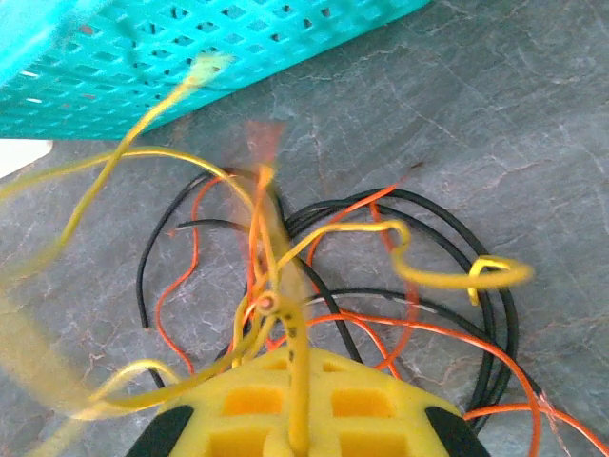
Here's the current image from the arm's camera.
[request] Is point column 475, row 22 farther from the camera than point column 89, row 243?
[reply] No.
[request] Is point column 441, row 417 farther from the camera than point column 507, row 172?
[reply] No.
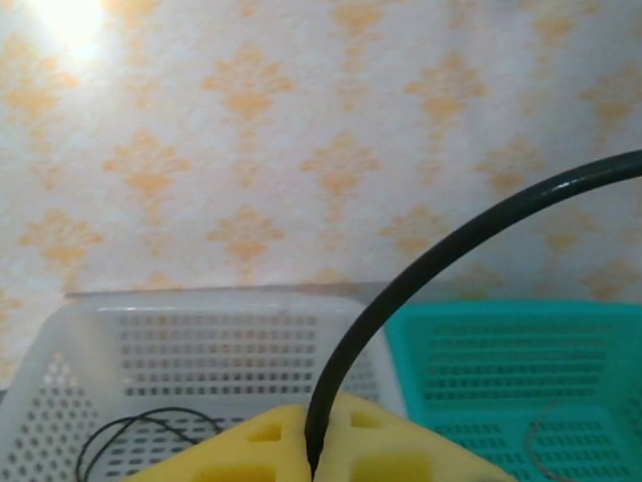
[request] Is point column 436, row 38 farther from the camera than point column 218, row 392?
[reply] No.
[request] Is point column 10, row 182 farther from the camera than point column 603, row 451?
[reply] No.
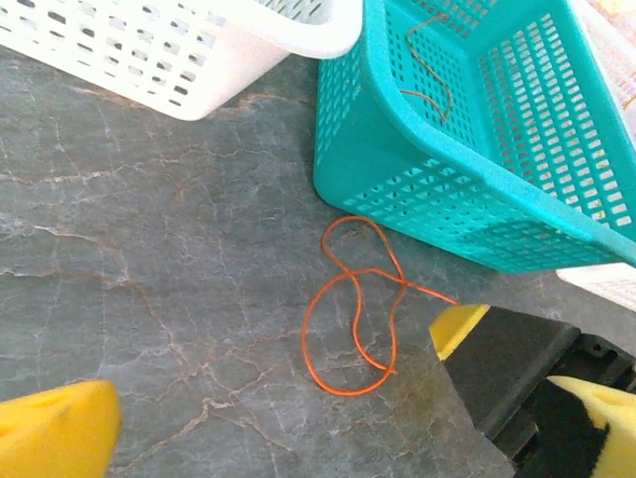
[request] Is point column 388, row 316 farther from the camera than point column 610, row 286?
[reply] No.
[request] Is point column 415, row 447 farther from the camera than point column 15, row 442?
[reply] Yes.
